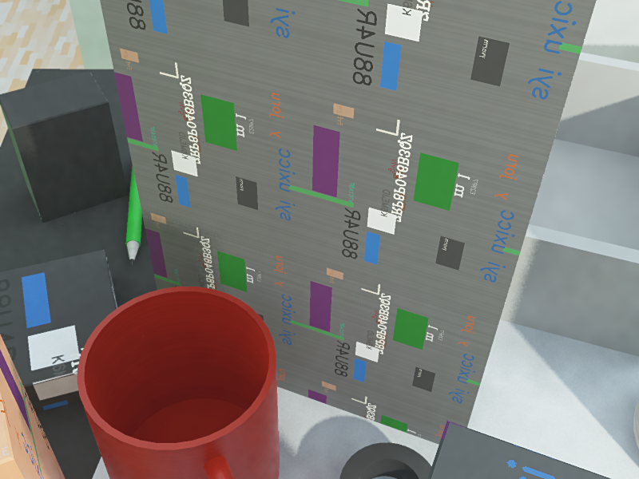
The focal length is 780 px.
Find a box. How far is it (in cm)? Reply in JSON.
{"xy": [65, 144], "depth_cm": 50.6}
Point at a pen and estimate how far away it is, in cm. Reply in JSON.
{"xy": [133, 221], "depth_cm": 52.9}
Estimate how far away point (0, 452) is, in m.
0.218
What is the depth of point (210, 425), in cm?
42.9
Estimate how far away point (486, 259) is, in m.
0.320
